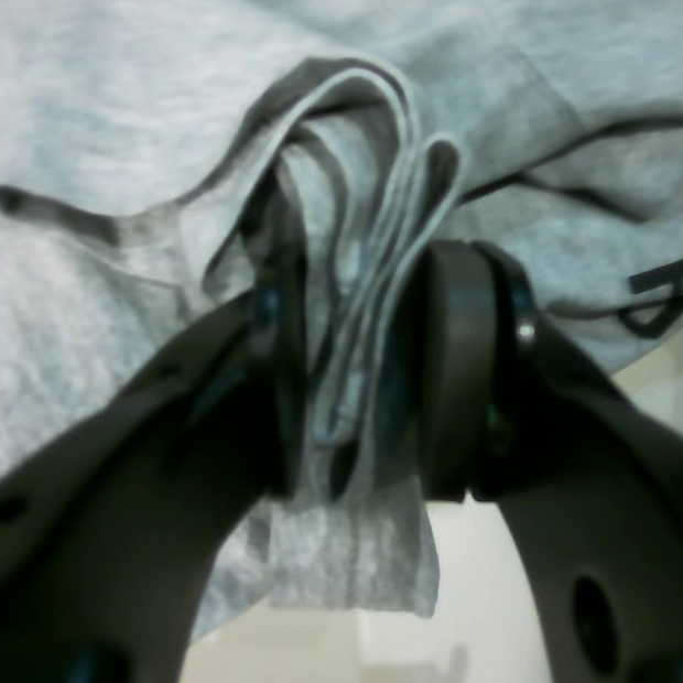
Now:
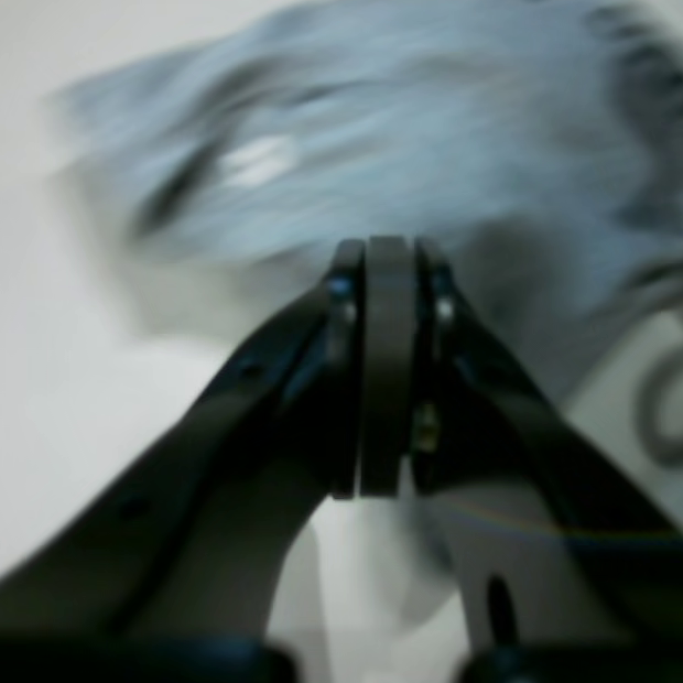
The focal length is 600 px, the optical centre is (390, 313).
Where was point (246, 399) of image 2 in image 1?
on the gripper
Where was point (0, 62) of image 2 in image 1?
out of view
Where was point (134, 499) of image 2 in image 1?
on the gripper
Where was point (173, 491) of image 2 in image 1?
on the gripper
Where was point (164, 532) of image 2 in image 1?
on the gripper
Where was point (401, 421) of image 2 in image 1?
on the gripper
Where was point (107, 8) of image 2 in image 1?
out of view
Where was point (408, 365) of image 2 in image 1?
on the gripper
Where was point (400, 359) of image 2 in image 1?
on the gripper
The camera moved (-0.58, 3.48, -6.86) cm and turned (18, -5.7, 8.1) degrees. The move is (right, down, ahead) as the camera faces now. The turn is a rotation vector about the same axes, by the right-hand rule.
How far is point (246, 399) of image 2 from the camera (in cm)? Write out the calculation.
Match in image 1: it moves with the camera, so can't triangulate
Depth by eye ≈ 8.0 cm
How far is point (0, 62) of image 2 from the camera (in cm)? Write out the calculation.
Match in image 1: out of view, so can't triangulate
Depth by eye ≈ 24.4 cm
